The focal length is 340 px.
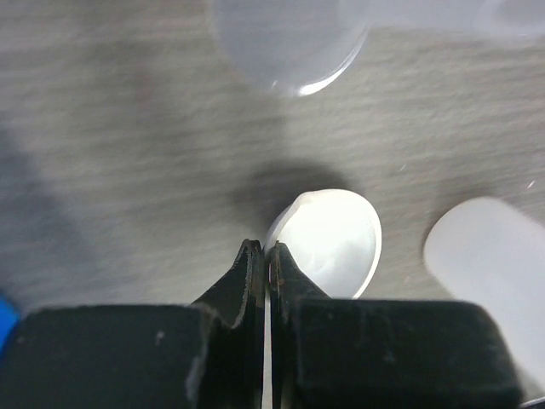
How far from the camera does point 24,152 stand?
0.125m

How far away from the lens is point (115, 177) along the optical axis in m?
0.138

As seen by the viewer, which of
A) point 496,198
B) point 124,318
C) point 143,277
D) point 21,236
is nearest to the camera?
point 124,318

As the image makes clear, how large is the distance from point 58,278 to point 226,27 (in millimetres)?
134

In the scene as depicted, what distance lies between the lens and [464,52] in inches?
5.76

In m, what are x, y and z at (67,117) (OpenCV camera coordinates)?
(-0.076, -0.033, 0.122)

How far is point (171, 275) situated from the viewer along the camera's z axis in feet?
0.556

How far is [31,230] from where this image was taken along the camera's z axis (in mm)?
140

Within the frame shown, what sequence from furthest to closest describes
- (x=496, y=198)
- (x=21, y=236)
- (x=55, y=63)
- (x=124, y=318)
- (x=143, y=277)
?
(x=496, y=198)
(x=143, y=277)
(x=21, y=236)
(x=55, y=63)
(x=124, y=318)

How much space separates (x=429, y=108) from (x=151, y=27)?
124mm

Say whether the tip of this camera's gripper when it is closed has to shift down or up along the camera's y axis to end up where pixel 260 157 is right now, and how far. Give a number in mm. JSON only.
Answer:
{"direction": "up", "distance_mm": 40}

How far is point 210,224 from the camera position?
0.524 ft

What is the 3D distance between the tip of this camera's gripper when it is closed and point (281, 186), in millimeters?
30

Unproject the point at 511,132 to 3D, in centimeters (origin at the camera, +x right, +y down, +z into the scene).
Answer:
(12.6, -3.9, 17.5)

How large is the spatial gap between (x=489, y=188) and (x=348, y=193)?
9.8 centimetres

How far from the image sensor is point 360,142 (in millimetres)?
157

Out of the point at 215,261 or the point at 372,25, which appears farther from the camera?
the point at 215,261

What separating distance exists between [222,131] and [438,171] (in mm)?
116

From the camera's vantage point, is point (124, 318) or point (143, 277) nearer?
point (124, 318)

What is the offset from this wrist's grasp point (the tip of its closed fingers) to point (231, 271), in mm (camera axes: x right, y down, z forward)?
(-10, 2, -45)

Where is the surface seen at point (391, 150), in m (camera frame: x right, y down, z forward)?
(0.058, -0.027, 0.163)

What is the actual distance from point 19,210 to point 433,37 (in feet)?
0.610

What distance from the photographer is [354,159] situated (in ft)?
0.527

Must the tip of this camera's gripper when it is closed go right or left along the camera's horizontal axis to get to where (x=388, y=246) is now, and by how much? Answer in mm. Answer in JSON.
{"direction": "right", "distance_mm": 71}

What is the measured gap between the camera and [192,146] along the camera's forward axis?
0.139 metres

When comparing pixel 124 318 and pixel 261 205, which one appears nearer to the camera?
pixel 124 318

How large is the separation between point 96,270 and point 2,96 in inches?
3.21
